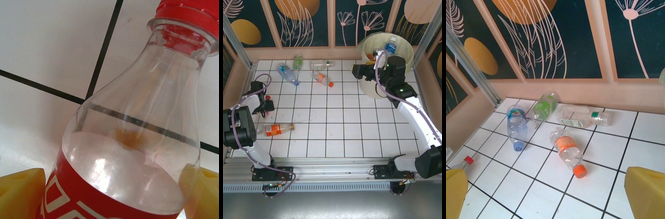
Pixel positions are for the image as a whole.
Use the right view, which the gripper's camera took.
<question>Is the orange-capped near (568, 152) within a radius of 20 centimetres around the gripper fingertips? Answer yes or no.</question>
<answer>no</answer>
